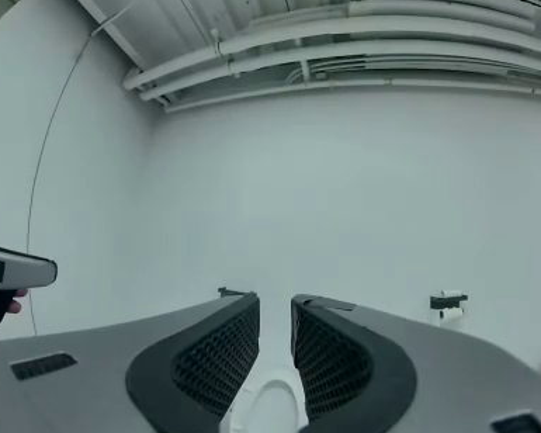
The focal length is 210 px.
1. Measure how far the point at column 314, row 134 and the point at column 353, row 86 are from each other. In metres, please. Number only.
0.53
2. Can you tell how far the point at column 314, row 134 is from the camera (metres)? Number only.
1.33
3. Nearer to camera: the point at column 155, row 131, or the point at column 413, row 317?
point at column 413, row 317
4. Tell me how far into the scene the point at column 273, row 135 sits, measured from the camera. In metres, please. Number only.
1.41
